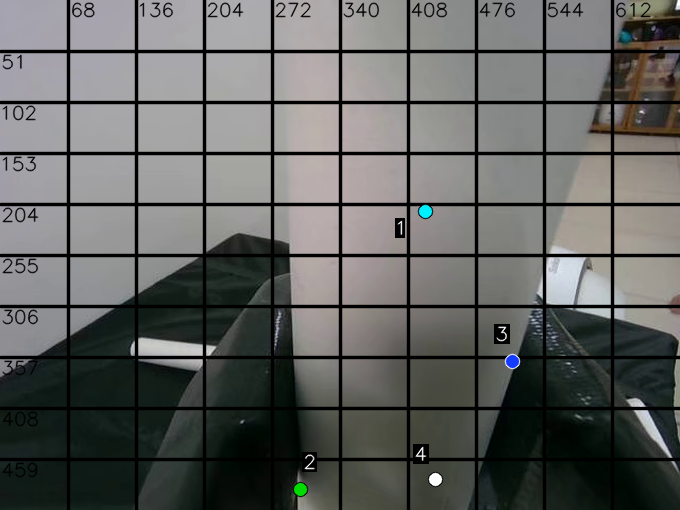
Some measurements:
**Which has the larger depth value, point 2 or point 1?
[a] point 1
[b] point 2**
b

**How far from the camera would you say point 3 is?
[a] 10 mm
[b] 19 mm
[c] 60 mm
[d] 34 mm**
c

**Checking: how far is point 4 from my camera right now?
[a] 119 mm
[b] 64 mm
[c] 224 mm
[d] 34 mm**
b

